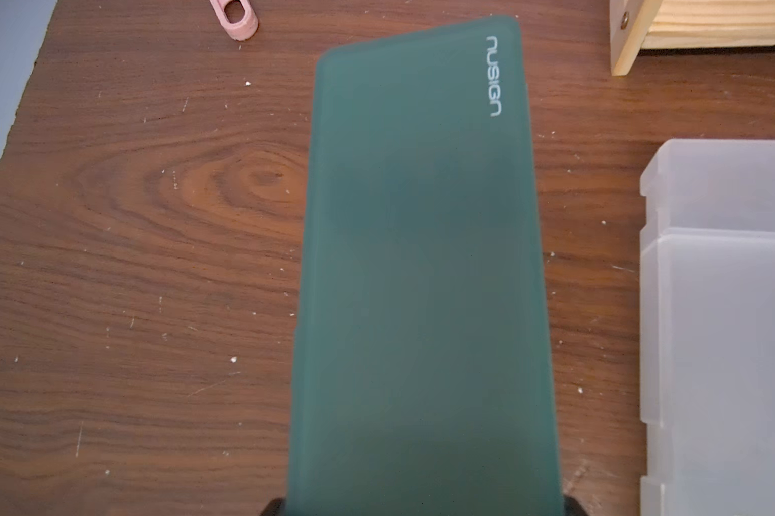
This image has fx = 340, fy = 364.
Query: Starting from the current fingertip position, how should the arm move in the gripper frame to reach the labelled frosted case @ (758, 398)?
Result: 0.122 m right, then 0.002 m up, then 0.037 m forward
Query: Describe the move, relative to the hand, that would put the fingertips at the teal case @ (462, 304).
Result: 0.007 m right, then 0.048 m up, then 0.018 m forward
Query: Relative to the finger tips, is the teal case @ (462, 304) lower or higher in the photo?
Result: higher
